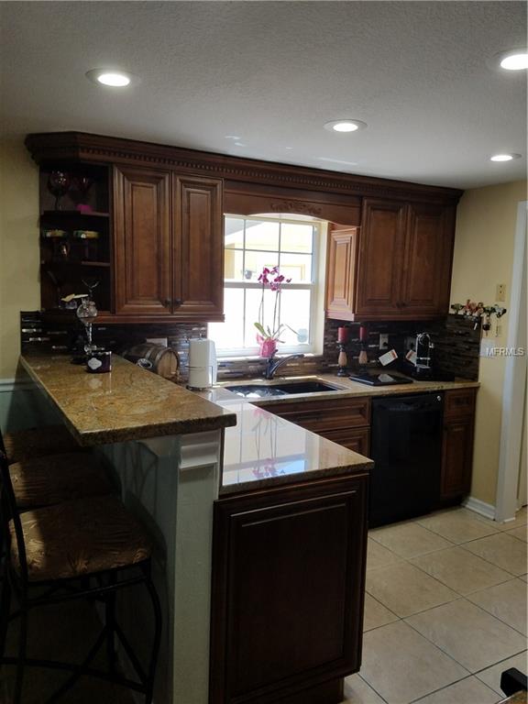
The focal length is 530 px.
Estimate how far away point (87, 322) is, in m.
2.71
